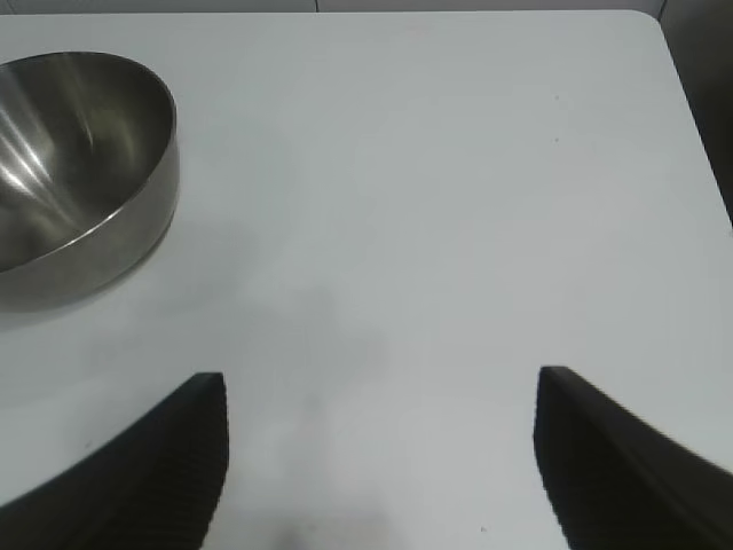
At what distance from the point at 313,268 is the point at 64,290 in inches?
5.54

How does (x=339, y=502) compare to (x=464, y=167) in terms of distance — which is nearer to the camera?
(x=339, y=502)

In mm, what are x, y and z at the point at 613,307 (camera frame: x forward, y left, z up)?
(349, -144, -27)

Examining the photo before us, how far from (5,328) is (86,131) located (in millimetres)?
146

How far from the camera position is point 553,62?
50.7cm

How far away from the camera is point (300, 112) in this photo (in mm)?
476

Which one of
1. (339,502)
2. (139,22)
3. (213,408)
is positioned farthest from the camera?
(139,22)

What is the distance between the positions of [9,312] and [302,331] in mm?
171

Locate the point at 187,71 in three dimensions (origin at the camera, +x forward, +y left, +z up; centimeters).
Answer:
(51.7, 16.0, 16.7)

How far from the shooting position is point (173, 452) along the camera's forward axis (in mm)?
93

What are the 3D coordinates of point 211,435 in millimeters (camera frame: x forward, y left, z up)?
(111, 30, -33)

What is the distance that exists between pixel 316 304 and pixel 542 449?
0.25 m

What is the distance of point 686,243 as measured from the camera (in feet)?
1.24

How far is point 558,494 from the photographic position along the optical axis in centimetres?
11.1

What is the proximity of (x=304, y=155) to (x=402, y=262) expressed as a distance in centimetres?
12.7

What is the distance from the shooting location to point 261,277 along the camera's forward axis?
1.229 feet

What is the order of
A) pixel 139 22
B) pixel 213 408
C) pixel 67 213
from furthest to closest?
pixel 139 22, pixel 67 213, pixel 213 408

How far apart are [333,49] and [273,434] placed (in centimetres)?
36.0

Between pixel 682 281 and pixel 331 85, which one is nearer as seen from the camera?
pixel 682 281

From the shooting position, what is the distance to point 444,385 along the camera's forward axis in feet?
1.06

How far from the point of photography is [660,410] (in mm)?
310

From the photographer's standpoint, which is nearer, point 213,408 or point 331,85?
point 213,408

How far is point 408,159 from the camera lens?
1.429ft
